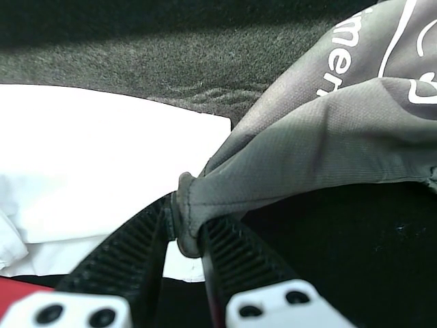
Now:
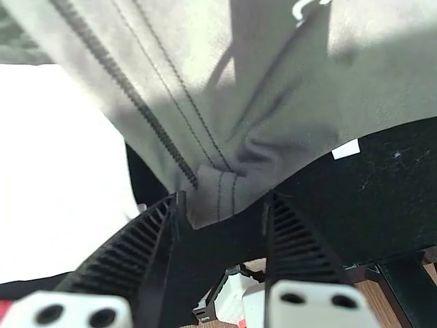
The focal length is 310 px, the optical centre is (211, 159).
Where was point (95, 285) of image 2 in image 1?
on the gripper
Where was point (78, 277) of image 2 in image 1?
on the gripper
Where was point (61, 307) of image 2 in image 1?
on the gripper
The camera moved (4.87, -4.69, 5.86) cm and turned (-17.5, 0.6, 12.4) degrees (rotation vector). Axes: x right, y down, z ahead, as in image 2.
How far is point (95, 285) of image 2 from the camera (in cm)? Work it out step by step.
Match in image 1: it moves with the camera, so can't triangulate
Estimated depth ≈ 8.4 cm
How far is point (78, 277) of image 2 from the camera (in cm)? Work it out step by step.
Match in image 1: it moves with the camera, so can't triangulate
Estimated depth ≈ 8.6 cm
